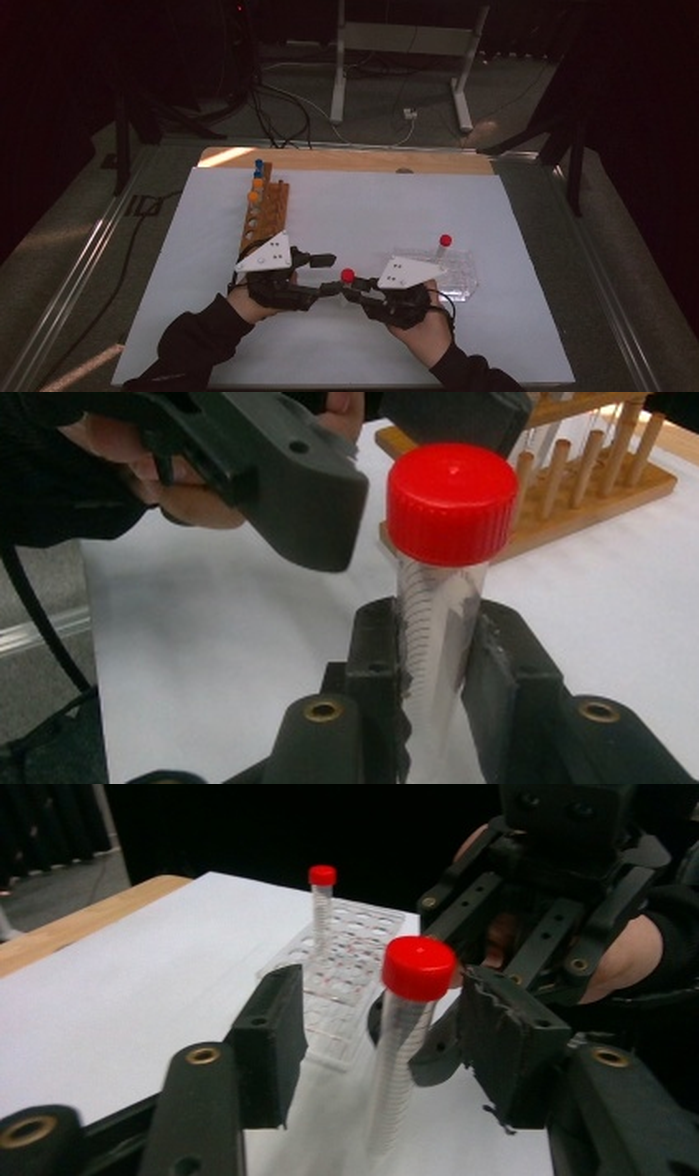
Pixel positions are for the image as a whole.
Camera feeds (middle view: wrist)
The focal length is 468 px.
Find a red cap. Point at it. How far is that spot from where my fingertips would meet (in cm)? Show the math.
Where the fingertips would meet: at (424, 641), depth ≈ 11.2 cm
Red cap: at (451, 504), depth ≈ 5.5 cm
Forward = object depth − fingertip depth = 5.5 − 11.2 = -5.7 cm
Right of the fingertips ≈ -0.1 cm
Down from the fingertips ≈ -2.0 cm
Total distance = √(forward² + right² + down²) = √((-5.7)² + (-0.1)² + (-2.0)²) = 6.0 cm
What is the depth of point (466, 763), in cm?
22.5
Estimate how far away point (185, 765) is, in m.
0.229
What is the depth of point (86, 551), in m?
0.352
